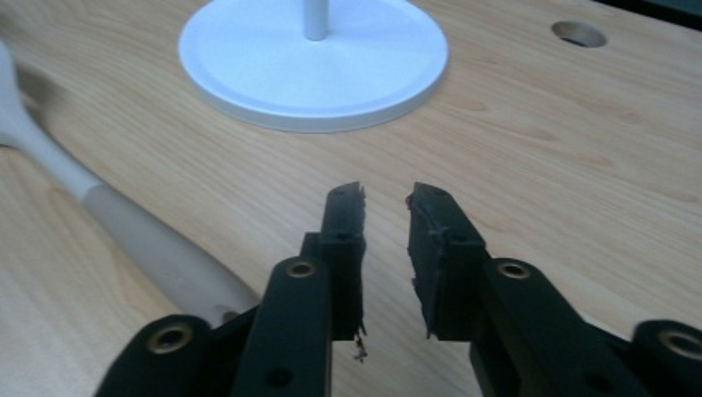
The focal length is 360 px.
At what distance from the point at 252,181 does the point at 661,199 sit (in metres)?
0.241

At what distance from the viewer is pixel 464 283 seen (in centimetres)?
7.7

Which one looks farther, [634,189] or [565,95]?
[565,95]

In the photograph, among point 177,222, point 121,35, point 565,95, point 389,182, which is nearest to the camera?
point 177,222

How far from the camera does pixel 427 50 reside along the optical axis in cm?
28.0

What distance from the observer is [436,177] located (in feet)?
0.701

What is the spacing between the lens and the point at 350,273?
0.079 metres

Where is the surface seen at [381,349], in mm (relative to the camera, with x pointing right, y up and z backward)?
(13, -64, -152)

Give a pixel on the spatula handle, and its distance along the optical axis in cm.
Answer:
(125, 230), 17.5 cm

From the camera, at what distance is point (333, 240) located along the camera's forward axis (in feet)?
0.258

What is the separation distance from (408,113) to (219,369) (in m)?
0.216

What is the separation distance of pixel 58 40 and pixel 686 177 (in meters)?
0.462

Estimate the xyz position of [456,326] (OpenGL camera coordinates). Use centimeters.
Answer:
(2.4, -2.9, -8.1)

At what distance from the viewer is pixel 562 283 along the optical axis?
0.574ft

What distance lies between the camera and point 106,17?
1.020ft

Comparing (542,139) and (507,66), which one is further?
(507,66)

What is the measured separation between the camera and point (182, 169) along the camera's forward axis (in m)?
0.208

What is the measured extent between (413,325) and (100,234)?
159 millimetres
